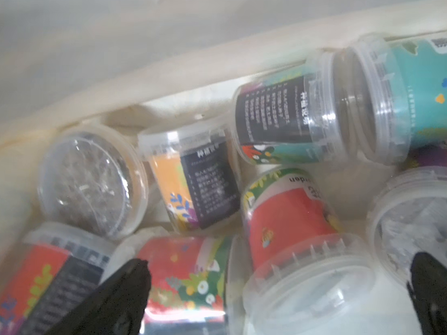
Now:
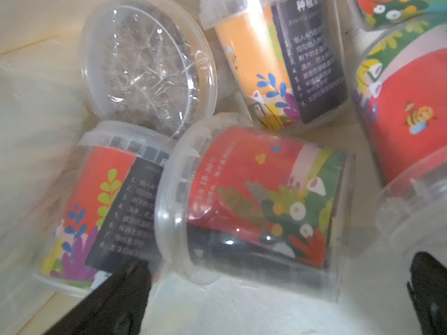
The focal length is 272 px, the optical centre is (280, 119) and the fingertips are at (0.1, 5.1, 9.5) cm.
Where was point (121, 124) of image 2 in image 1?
[62, 225]
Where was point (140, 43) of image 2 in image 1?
[91, 163]
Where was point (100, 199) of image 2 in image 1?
[32, 290]
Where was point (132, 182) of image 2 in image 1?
[62, 276]
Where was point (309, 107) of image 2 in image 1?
[207, 217]
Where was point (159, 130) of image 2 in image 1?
[94, 231]
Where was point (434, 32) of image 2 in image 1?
[283, 179]
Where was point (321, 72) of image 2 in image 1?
[216, 193]
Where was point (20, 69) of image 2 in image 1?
out of view
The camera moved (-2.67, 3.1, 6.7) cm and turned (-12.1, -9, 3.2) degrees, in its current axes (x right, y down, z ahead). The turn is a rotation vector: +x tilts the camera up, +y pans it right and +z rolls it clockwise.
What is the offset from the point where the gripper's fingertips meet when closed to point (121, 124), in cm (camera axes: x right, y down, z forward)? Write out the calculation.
Same point in image 1: (62, 225)
Lens distortion: small, but non-square pixels can throw off triangulation
Depth by eye ≈ 13.4 cm
Right of the camera = (x − centre x) × depth / focal length = (121 − 280) × 13.4 / 272 = -7.8 cm
Down from the camera = (y − centre y) × depth / focal length = (124 − 119) × 13.4 / 272 = 0.2 cm
From the fingertips = (right, down, depth) − fingertips = (-7.8, 0.2, 13.4) − (0.1, 5.1, 9.5) = (-7.9, -4.9, 3.9) cm
Would closing now pinch that exact spot? no
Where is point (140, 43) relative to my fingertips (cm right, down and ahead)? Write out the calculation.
Same point in image 1: (91, 163)
Lens distortion: small, but non-square pixels can throw off triangulation
Depth by eye ≈ 13.7 cm
Right of the camera ≈ -7.1 cm
Down from the camera ≈ -3.6 cm
From the fingertips = (right, down, depth) − fingertips = (-7.1, -3.6, 13.7) − (0.1, 5.1, 9.5) = (-7.2, -8.7, 4.2) cm
Would closing now pinch that exact spot? no
